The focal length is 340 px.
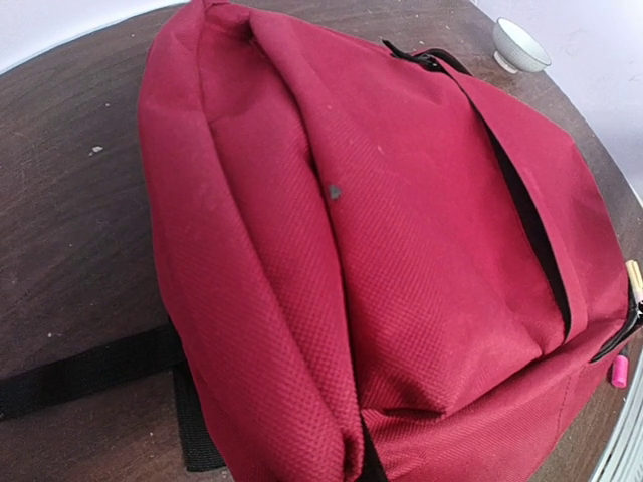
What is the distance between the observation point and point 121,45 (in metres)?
0.254

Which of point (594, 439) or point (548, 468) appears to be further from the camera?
point (594, 439)

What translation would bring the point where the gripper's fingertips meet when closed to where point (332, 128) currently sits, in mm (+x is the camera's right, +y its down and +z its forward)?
(0, -93, 12)

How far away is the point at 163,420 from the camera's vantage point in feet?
0.547

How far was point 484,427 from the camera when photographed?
0.427 feet

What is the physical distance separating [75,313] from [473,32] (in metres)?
0.667

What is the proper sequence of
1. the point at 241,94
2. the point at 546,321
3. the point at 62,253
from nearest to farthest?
the point at 241,94 < the point at 546,321 < the point at 62,253

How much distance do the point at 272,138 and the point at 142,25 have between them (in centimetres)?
32.5

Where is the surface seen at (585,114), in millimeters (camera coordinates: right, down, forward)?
(526, -281, 520)

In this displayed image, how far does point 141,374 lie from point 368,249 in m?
0.164

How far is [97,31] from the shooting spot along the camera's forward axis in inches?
9.98

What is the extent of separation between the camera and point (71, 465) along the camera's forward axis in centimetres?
13.6

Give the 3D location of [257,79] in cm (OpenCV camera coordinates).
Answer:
(-3.0, -7.2, 12.7)

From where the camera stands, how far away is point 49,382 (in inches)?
5.88

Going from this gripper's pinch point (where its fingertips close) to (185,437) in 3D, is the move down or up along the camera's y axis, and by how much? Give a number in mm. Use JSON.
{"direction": "down", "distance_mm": 57}

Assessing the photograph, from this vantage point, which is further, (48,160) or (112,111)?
(112,111)

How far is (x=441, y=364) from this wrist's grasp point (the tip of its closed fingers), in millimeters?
38

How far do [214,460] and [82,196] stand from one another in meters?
0.199

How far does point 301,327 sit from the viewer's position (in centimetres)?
7.8

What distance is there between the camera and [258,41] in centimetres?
13.8

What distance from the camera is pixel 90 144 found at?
21.1 cm

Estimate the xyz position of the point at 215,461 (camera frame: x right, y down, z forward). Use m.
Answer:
(-0.068, 0.124, 0.166)

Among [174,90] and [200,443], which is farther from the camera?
[200,443]

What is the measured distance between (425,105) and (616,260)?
23.2 cm

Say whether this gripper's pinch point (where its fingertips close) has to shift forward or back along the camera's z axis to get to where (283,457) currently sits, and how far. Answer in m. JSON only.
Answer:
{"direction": "back", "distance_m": 0.032}

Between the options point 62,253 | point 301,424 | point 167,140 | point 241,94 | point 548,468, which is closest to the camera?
point 301,424

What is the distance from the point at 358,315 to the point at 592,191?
11.67 inches
